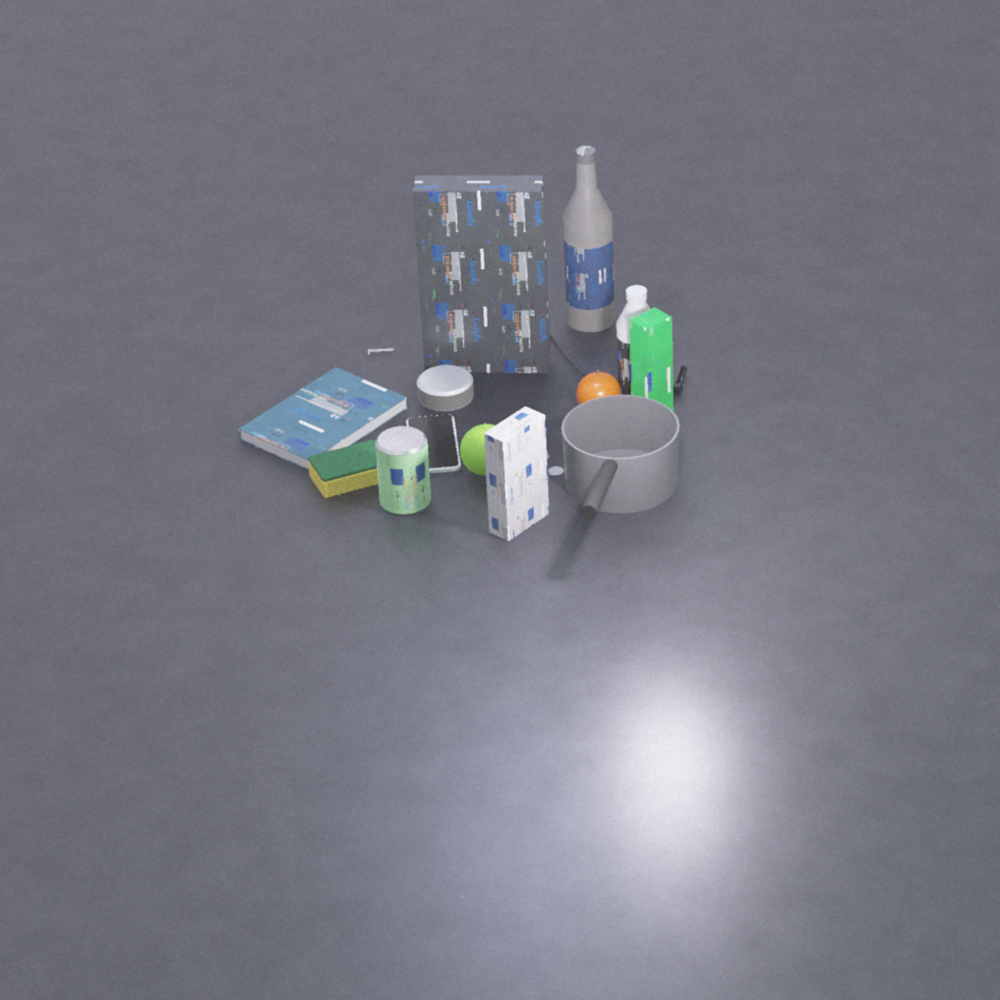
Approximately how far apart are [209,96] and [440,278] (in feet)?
3.547

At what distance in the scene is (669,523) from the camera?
4.498m

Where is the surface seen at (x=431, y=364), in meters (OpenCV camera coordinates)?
(-0.106, -0.209, 4.855)

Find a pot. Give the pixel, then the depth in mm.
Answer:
(620,454), 4644 mm

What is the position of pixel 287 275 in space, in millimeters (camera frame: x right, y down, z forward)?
(-346, -366, 5131)

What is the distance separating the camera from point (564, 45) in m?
5.784

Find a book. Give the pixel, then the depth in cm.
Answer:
(323, 417), 473.5 cm

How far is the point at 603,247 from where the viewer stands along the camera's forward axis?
4.865 meters

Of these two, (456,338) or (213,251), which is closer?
(456,338)

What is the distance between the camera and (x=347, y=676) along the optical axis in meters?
4.234

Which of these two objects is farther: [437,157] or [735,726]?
[437,157]

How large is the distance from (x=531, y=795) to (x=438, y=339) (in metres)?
1.037

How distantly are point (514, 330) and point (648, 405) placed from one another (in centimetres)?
30.9

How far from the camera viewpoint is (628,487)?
449.9cm

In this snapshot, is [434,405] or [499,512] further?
[434,405]

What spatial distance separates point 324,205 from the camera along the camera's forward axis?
532.0 centimetres

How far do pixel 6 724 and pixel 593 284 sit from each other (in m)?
1.246

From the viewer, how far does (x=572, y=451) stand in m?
4.507

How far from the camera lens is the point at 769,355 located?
486.2 cm
